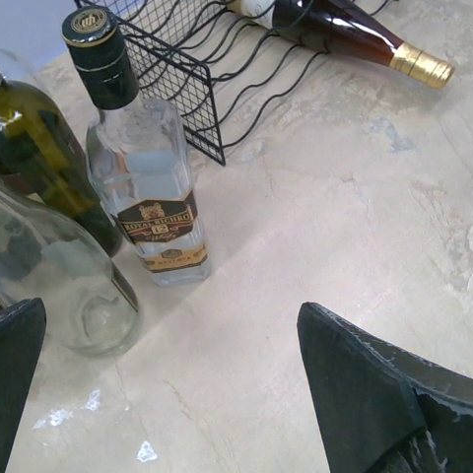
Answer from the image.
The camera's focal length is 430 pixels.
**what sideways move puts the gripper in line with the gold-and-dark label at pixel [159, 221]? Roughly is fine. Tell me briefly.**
2 centimeters to the left.

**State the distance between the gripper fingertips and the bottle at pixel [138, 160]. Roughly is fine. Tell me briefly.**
Roughly 14 centimeters.

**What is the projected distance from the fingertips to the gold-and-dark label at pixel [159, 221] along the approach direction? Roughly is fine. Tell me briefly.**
Around 14 centimeters forward.

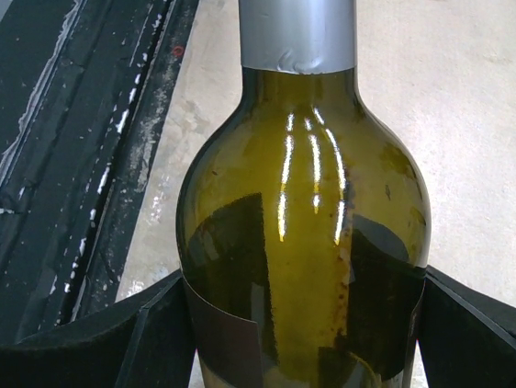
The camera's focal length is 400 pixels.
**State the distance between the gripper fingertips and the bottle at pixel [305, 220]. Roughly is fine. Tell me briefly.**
Roughly 6 centimeters.

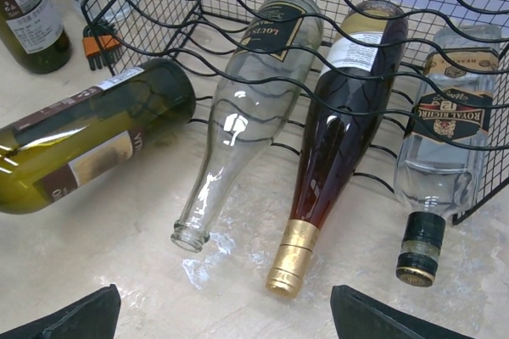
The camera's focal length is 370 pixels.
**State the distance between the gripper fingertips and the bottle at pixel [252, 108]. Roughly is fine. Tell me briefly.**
Roughly 24 centimeters.

